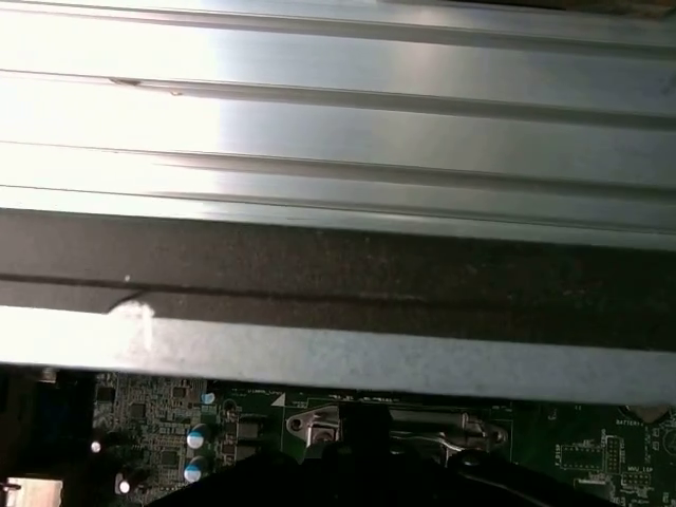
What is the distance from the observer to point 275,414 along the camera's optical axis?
7.67 inches

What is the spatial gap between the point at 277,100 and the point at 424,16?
0.094 meters

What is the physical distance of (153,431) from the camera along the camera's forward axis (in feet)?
0.638

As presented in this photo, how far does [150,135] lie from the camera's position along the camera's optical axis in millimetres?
227

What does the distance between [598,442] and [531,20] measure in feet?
0.725

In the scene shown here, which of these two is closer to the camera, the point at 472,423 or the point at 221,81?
the point at 472,423

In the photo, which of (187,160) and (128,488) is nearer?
(128,488)

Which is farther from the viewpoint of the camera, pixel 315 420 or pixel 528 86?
pixel 528 86

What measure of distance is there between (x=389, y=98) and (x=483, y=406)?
0.164m

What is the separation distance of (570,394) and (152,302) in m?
0.051

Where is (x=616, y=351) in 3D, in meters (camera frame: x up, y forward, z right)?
(-0.011, 0.049, 0.033)

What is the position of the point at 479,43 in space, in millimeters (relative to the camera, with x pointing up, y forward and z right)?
(118, 227, 77)

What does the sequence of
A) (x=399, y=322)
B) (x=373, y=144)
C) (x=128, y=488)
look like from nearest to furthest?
(x=399, y=322), (x=128, y=488), (x=373, y=144)

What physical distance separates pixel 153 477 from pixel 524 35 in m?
0.296

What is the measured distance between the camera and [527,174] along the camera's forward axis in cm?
22.4

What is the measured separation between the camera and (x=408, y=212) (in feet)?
0.740

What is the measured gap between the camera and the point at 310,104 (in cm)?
22.7

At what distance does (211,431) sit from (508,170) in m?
0.201

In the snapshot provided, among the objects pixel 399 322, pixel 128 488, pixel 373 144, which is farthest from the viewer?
pixel 373 144

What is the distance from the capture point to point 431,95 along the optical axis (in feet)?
0.742

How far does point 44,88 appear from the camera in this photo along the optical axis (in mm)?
227

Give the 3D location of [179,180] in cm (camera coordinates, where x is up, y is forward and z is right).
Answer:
(4.3, 22.7, -8.7)

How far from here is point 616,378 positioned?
0.049 metres
